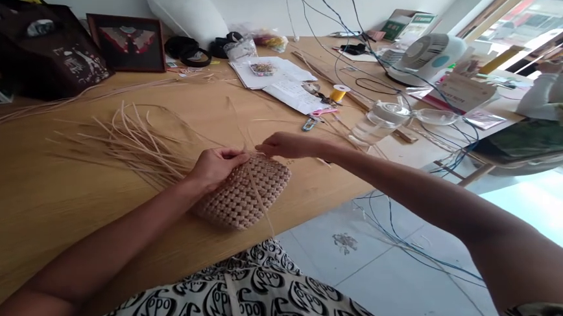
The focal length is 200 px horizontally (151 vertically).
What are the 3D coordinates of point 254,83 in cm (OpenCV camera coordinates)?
(-9.4, -36.7, 70.0)

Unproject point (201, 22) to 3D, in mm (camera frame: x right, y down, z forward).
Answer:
(-328, -759, 697)

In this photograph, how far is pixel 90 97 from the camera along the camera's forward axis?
1.526 ft

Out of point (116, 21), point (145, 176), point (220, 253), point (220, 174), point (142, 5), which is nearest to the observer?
point (220, 174)

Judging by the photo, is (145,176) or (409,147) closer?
(145,176)

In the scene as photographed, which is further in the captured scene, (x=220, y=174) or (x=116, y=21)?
(x=116, y=21)

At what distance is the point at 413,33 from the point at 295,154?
7.290ft

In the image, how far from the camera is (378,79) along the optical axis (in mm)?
998

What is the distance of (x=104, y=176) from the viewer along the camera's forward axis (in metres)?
0.35

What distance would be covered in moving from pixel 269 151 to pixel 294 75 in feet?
2.06

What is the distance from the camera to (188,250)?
1.086 feet

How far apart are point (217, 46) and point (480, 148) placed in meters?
1.58

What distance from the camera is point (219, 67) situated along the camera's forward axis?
760 mm

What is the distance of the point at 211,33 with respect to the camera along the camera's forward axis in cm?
74.8

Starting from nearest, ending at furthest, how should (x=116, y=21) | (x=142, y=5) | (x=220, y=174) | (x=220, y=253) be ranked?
1. (x=220, y=174)
2. (x=220, y=253)
3. (x=116, y=21)
4. (x=142, y=5)

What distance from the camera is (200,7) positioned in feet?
2.21

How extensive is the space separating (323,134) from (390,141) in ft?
0.73

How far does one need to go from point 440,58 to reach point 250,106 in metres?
0.89

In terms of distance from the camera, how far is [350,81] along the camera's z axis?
92.0 cm

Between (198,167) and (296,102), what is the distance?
0.49 meters

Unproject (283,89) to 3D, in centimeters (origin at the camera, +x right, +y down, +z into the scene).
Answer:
(1.2, -32.7, 70.4)

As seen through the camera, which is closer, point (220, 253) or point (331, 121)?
point (220, 253)

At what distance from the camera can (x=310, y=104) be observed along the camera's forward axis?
693 mm
